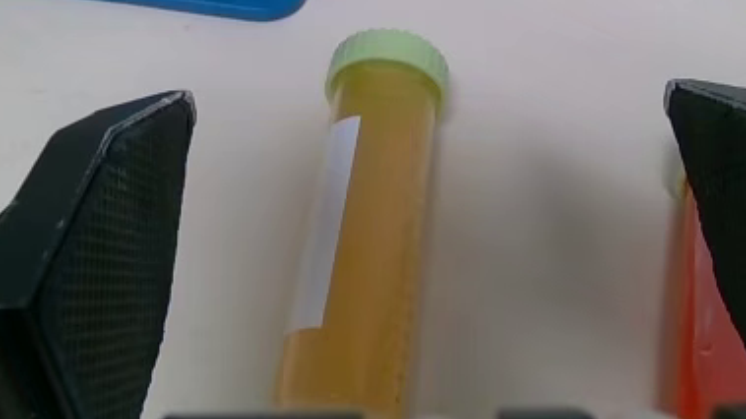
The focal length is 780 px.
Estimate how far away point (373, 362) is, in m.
0.165
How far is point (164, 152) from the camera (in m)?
0.092
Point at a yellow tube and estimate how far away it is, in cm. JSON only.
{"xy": [361, 227], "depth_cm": 18.0}
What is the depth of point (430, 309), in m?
0.192
